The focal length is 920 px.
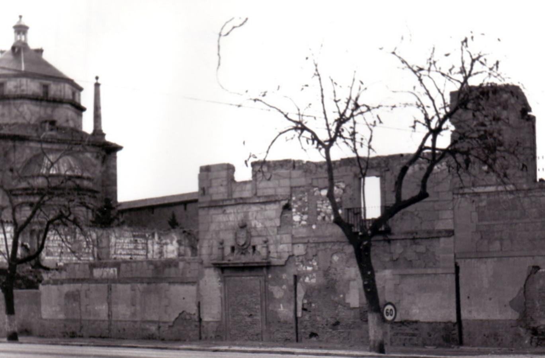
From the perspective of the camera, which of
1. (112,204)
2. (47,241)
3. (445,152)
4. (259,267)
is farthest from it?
(112,204)

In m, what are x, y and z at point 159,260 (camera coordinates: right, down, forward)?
(-4.05, 2.92, 32.81)

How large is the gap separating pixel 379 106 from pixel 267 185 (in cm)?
688

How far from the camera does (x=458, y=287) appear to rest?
26141 mm

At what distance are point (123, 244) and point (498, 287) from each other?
29.6 meters

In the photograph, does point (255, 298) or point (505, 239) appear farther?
point (255, 298)

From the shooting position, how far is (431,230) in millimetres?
26547

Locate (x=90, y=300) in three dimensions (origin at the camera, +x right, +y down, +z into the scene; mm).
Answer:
(-6857, 4574, 34531)

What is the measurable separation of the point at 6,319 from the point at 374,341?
611 inches

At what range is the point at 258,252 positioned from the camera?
30.2 meters

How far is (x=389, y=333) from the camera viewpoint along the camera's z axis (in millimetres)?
26875

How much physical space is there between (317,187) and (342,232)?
1.98 metres

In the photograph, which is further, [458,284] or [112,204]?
[112,204]

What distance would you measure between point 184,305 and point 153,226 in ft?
137

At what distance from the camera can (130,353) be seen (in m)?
24.7

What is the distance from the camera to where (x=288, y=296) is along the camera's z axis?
2939cm

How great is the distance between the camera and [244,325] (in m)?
30.3

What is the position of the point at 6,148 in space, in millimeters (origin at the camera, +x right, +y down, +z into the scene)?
(-21233, -2432, 73312)

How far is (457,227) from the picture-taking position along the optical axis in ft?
86.2

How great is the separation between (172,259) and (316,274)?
6596mm

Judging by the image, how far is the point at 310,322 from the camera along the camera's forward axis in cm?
2894

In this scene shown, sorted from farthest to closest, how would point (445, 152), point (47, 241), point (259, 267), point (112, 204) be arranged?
point (112, 204), point (47, 241), point (259, 267), point (445, 152)

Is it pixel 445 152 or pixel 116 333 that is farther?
pixel 116 333
